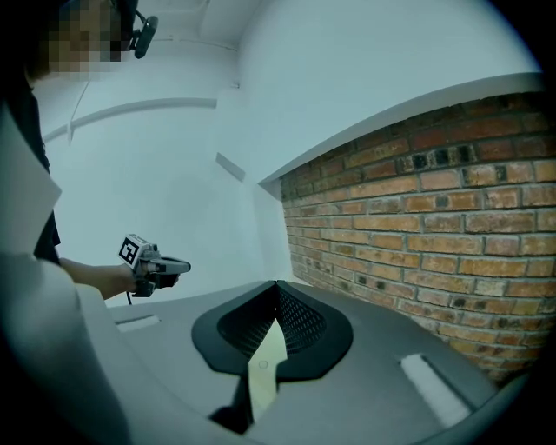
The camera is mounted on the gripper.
[INFO] the spot at pixel [359, 218] or the spot at pixel [249, 167] in front: the spot at pixel [359, 218]
[INFO] the spot at pixel [334, 157] or the spot at pixel [316, 230] in front: the spot at pixel [334, 157]
[INFO] the spot at pixel [165, 183] to the spot at pixel [249, 167] straight line: 0.549 metres
[INFO] the spot at pixel [216, 236] depth estimate: 0.776 metres
[INFO] camera depth of the spot at pixel [204, 189]: 0.758 metres
[INFO] range to the spot at pixel [165, 183]: 0.651 metres
